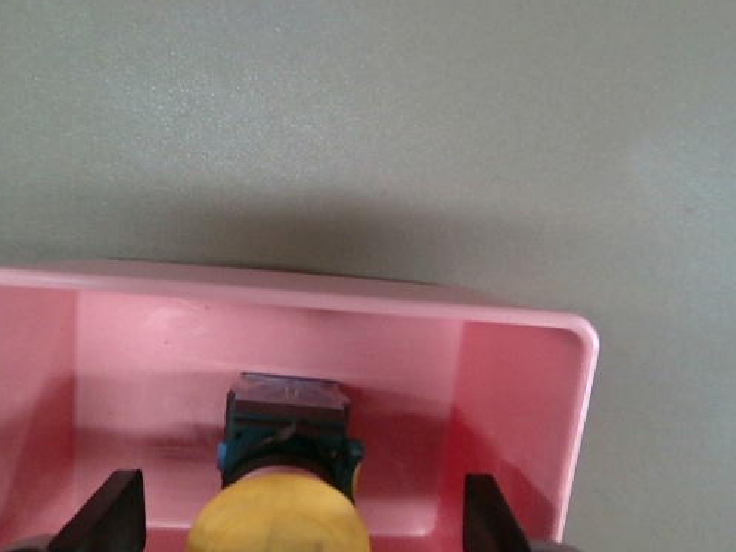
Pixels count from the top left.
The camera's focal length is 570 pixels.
Which has the larger depth value, the surface at (18, 546) or the surface at (264, 136)? Answer in a sentence.
Answer: Comparing the surface at (264, 136) and the surface at (18, 546), the more distant object is the surface at (264, 136).
Distance between the surface at (102, 298) and the surface at (22, 12) please
In cm, please. Answer in a sentence.
Answer: In the real scene, the surface at (102, 298) and the surface at (22, 12) are separated by 8.8 cm, point to point.
How far is the surface at (22, 12) from me, looking through this camera in cm? Answer in a sentence.
Answer: Relative to the camera, the surface at (22, 12) sits at a depth of 16.3 cm.
The surface at (102, 298) farther than the surface at (527, 489) by in cm? Answer in a sentence.
Answer: From the viewpoint, the surface at (102, 298) is farther than the surface at (527, 489) by approximately 2.8 cm.
What depth does the camera see the surface at (531, 186) at in cm? Answer in a sentence.
Answer: The camera is separated from the surface at (531, 186) by 19.4 cm.
the depth at the surface at (130, 263) in cm? Answer in a sentence.
Answer: The photo places the surface at (130, 263) at a depth of 16.8 cm.
